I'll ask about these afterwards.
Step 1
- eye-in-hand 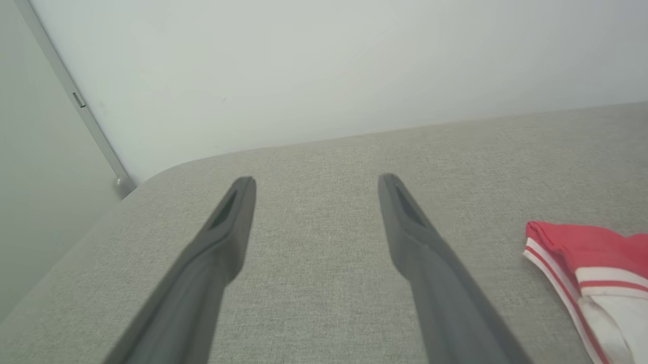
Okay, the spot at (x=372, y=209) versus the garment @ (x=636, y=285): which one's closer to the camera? the garment @ (x=636, y=285)
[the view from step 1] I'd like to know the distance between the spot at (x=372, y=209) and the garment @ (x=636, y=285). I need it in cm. ~19.8 cm
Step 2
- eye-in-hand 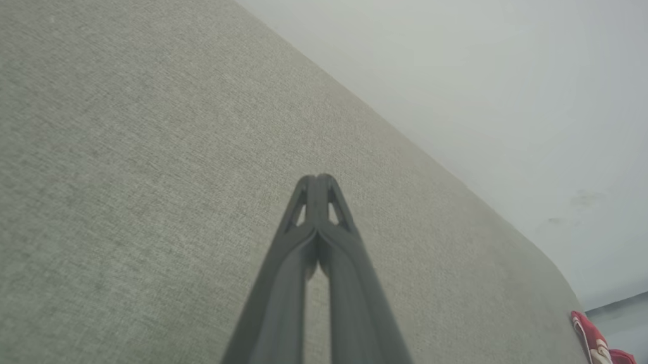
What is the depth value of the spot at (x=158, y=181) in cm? ~18.7 cm
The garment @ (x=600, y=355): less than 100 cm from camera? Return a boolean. true
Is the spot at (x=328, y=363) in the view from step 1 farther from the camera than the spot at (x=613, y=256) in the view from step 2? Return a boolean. false
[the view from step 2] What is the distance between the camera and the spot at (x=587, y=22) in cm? ~50.5 cm
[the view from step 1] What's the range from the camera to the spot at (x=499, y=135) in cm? ~38.7 cm
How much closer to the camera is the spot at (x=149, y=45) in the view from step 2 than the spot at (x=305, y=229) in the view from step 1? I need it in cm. 6.8 cm
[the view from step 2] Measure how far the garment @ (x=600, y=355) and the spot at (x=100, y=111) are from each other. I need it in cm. ~67.1 cm
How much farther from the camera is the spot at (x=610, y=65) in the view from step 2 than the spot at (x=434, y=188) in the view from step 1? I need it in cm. 22.5 cm
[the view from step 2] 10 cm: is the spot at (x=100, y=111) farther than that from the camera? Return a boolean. true
